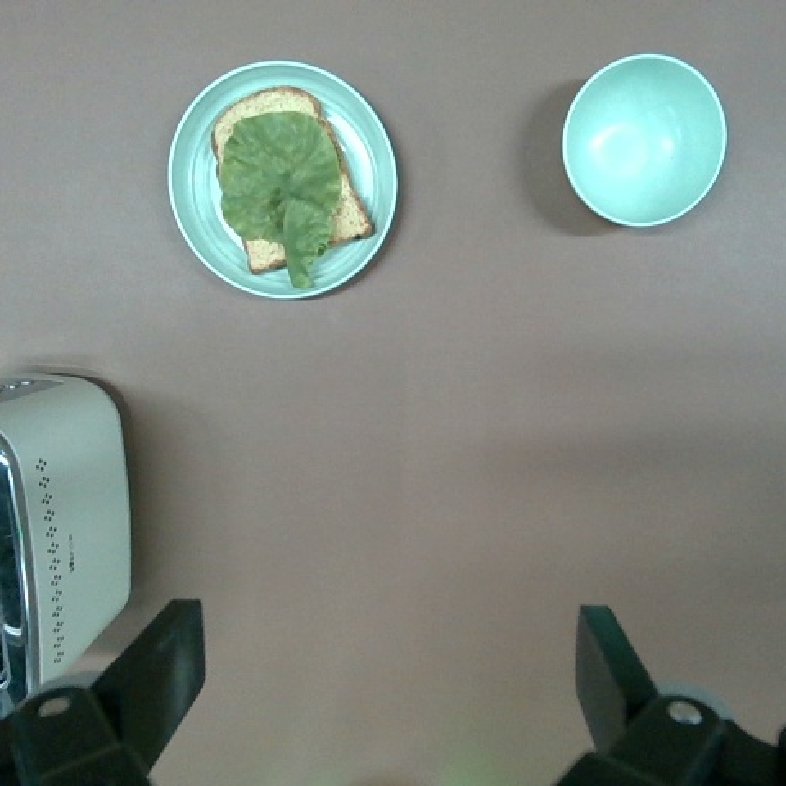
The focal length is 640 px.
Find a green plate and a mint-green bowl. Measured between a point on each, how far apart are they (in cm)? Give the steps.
Green plate: at (365, 143), depth ≈ 55.5 cm
Mint-green bowl: at (645, 126), depth ≈ 55.3 cm
Gap across the image ≈ 24.6 cm
Depth gap = 55.5 − 55.3 = 0.2 cm
Total distance = √(gap across the image² + depth gap²) = √(24.6² + 0.2²) = 24.6 cm
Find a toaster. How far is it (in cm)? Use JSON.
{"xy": [17, 508], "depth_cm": 44.4}
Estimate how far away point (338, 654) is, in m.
0.660
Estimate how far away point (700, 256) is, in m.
0.587
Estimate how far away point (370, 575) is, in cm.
64.4
